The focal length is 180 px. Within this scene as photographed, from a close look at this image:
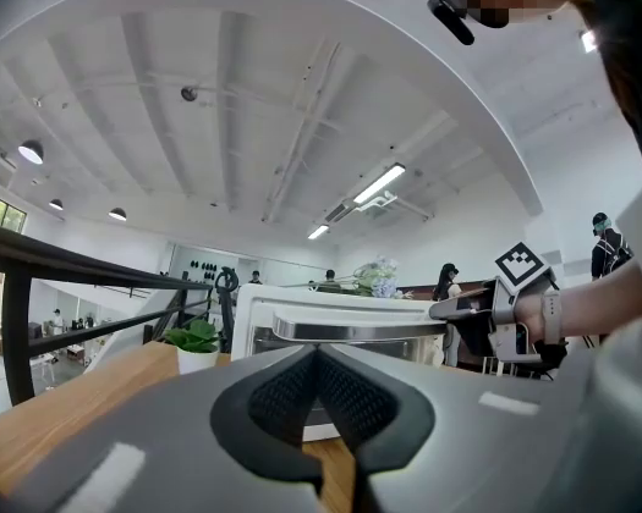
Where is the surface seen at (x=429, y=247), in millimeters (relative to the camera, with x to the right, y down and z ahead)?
(2260, -191, 3524)

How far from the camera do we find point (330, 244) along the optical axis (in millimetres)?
6915

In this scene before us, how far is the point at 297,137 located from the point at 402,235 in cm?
319.5

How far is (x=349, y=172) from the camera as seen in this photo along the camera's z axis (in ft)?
11.957

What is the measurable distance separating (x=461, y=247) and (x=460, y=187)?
47.41 inches

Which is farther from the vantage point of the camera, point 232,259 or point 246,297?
point 232,259

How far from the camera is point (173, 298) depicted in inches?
170.57

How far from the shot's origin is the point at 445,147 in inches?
92.81

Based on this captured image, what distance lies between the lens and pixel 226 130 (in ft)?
9.145

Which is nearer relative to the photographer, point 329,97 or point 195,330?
point 195,330

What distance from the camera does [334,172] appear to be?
3707 millimetres

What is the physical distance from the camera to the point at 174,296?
439.4 centimetres

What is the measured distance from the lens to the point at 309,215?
5.756 metres

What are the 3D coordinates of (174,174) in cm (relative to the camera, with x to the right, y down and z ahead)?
(-384.1, -218.0, 383.7)

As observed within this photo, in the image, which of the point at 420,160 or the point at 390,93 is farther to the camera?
the point at 420,160

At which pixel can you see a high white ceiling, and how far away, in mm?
(235, 94), 1611 mm

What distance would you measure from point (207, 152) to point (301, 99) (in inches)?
102.30

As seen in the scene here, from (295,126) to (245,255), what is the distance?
416.1 centimetres
